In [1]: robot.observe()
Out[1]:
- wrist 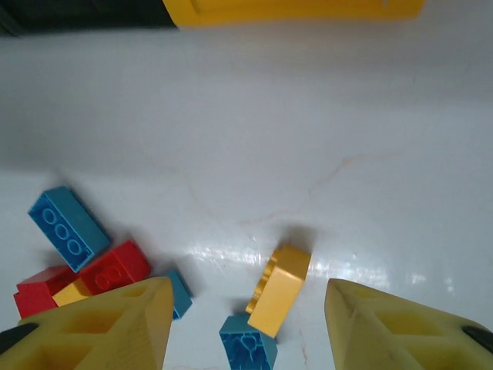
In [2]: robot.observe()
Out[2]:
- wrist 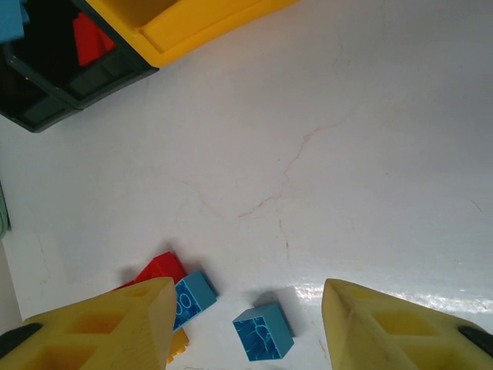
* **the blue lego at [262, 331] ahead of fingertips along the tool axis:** 3 inches.
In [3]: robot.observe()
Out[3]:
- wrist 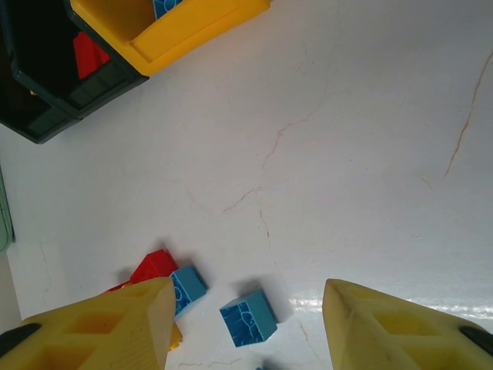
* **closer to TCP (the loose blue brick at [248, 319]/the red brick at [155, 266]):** The loose blue brick.
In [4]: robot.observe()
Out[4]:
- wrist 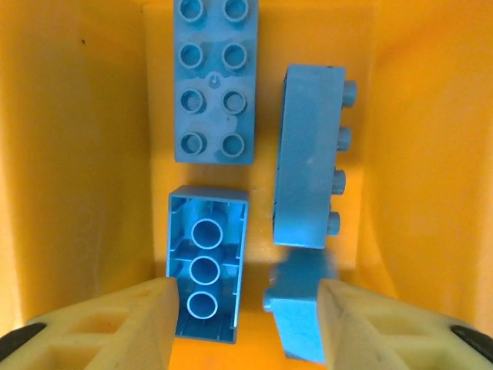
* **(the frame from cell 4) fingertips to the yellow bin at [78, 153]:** 3 inches.
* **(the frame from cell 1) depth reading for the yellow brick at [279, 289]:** 7 inches.
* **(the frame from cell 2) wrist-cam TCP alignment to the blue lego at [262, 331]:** Right: 0 inches; down: 5 inches.
